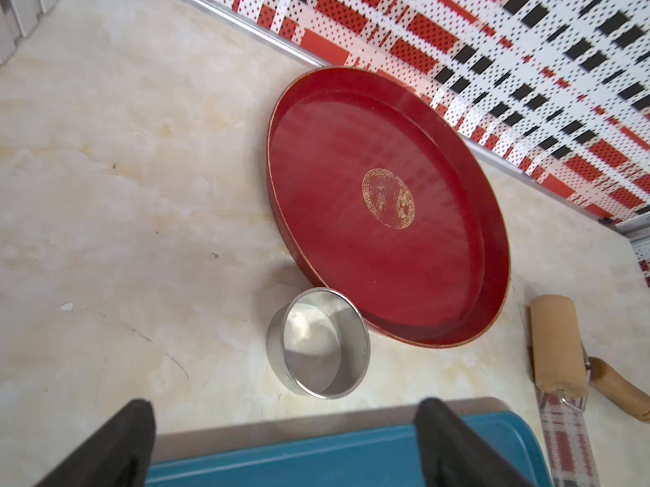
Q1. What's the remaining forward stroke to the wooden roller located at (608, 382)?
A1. Around 17.2 cm forward.

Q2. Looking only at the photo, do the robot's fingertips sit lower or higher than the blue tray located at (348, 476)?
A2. In the photo, the robot's fingertips appear higher than the blue tray located at (348, 476).

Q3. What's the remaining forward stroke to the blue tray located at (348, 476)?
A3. Around 6.1 cm forward.

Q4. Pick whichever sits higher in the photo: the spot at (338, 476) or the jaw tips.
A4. In the photo, the jaw tips appear higher than the spot at (338, 476).

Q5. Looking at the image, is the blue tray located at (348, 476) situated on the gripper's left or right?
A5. Hmm, right.

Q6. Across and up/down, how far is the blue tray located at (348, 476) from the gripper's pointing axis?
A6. It's 4.6 cm right and 14.5 cm down in the gripper's frame.

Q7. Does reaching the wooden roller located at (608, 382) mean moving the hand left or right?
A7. Confirmed: right.

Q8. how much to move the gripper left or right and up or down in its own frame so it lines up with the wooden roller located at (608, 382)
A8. It's 35.6 cm right and 19.0 cm down.

